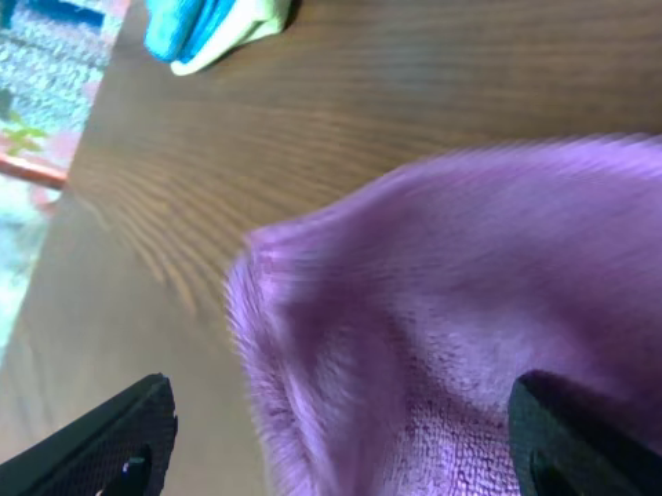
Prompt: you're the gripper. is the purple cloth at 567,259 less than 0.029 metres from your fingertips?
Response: No.

